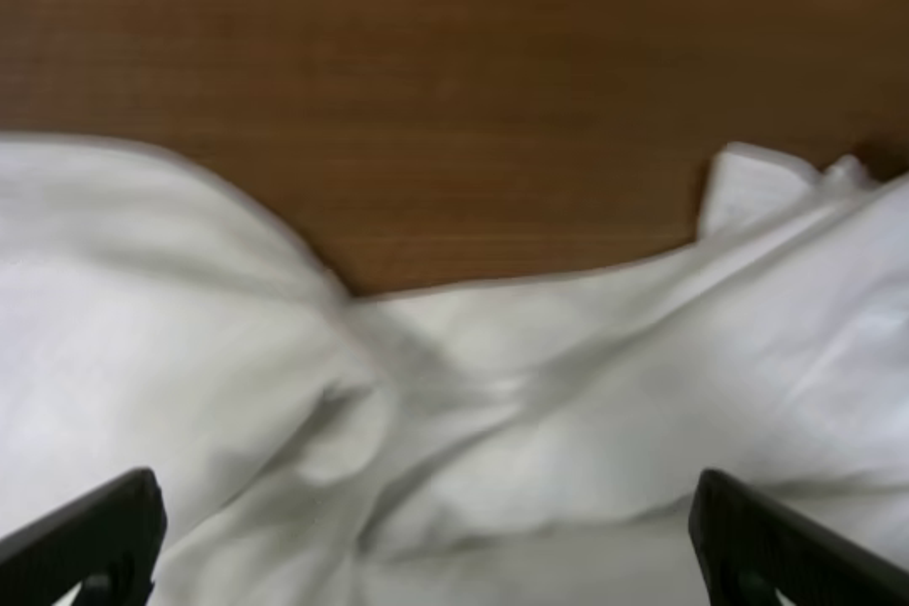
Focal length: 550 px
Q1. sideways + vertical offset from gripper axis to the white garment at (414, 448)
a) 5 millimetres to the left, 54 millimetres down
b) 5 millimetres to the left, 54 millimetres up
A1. a

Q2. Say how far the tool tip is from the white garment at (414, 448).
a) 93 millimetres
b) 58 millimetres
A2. a

